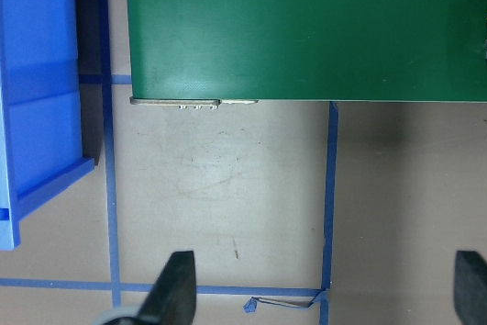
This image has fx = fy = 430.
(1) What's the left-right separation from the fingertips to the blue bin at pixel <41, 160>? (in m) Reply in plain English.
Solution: The left/right gap between the gripper fingers and the blue bin at pixel <41, 160> measures 0.241 m to the left.
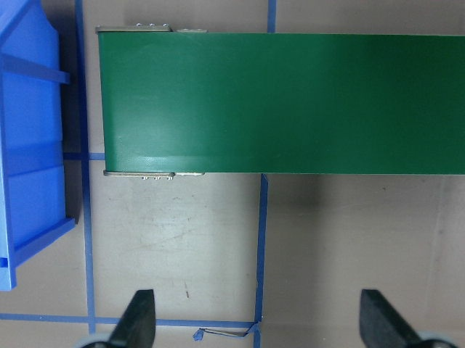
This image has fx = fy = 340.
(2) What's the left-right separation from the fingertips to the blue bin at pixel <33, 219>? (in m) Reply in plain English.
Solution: The left/right gap between the gripper fingers and the blue bin at pixel <33, 219> measures 0.241 m to the left.
